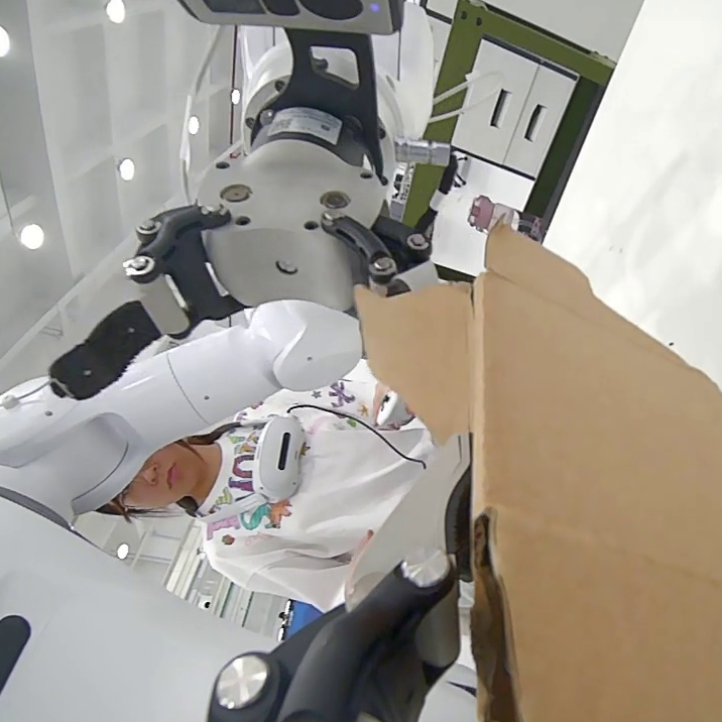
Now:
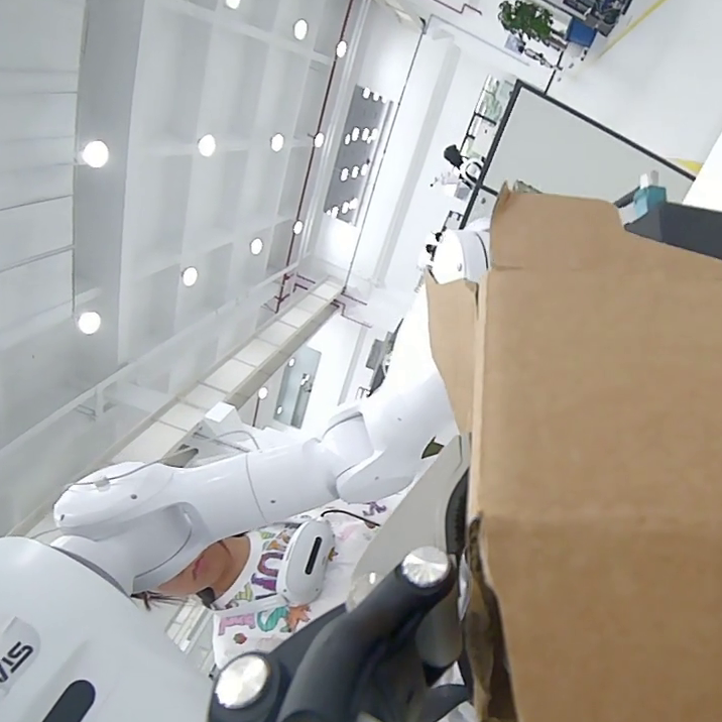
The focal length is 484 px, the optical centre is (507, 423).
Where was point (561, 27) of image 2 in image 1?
out of view
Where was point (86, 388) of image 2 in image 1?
[47, 308]
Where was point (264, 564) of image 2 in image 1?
[238, 467]
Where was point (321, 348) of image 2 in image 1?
hidden
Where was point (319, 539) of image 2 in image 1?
[287, 435]
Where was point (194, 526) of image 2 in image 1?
[128, 437]
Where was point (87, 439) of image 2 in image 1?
hidden
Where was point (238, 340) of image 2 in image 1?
hidden
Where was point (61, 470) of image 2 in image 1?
hidden
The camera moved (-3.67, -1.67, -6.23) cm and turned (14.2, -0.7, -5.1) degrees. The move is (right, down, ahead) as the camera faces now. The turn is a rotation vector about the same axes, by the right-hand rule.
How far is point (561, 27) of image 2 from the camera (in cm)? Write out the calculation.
In image 1: out of view, so can't triangulate
Depth by eye: about 396.3 cm
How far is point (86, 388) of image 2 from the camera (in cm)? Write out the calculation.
In image 1: (47, 308)
Lens distortion: too large to triangulate
Depth by eye: about 449.8 cm
